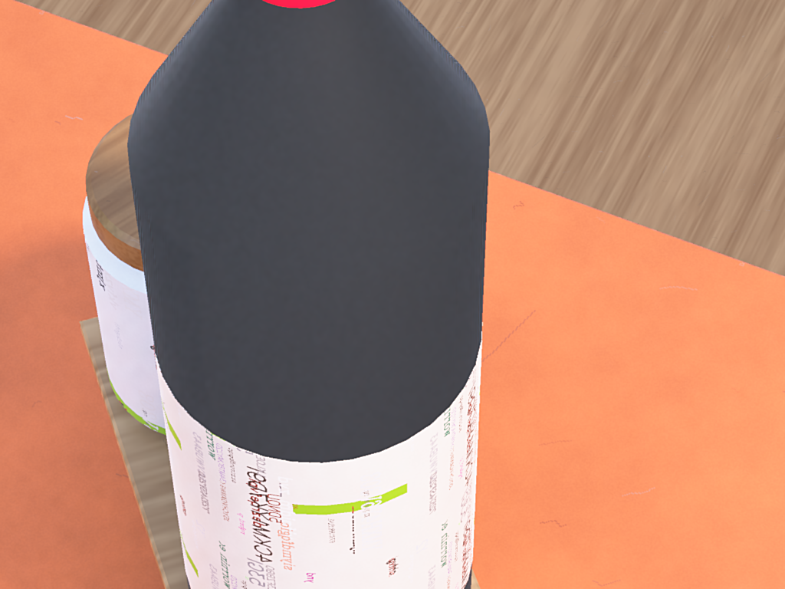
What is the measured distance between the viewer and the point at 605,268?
957 mm

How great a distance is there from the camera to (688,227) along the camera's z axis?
6.984ft

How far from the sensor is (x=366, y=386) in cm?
62.3

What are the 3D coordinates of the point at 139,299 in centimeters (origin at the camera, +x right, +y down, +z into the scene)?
(-7.7, 0.2, 77.1)

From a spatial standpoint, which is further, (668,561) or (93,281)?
(668,561)

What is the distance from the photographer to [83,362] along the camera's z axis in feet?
3.06

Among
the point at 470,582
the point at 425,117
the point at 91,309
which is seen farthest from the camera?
the point at 91,309

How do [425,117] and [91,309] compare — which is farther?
[91,309]

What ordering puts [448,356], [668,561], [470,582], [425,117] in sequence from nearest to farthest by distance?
[425,117]
[448,356]
[470,582]
[668,561]

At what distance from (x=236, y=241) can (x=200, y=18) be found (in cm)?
5.3

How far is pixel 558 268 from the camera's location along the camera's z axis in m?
0.96

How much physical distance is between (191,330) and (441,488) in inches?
3.99

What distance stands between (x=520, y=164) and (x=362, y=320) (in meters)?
1.58

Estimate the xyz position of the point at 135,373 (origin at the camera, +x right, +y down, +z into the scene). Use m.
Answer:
(-0.083, 0.025, 0.809)

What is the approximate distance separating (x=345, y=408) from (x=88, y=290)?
13.42 inches

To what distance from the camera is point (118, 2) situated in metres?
2.28

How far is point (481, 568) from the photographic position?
2.888ft

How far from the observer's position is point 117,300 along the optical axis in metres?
0.78

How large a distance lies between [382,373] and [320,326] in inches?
1.15

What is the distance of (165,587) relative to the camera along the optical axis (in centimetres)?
80.4

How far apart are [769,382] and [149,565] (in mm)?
236

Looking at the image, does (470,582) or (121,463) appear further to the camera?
(121,463)

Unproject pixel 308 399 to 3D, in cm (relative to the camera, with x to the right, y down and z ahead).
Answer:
(-2.1, 2.6, 62.4)
